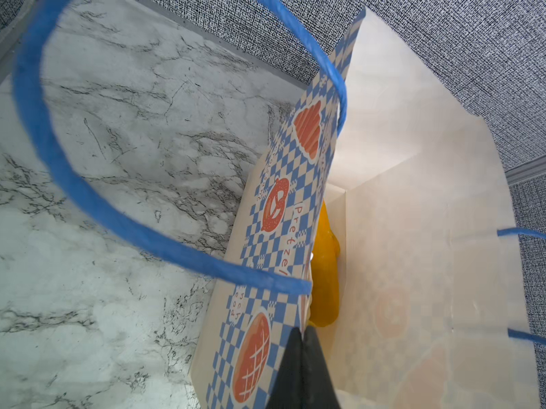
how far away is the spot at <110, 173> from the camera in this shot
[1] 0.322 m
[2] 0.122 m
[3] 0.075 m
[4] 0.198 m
1

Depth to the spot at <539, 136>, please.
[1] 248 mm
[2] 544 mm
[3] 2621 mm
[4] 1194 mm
2

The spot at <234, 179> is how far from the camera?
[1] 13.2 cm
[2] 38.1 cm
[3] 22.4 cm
2

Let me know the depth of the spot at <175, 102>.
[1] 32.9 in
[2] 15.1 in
2

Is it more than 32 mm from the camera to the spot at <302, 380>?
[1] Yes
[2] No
1

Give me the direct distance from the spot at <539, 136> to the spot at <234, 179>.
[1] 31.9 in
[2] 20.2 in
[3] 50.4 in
1

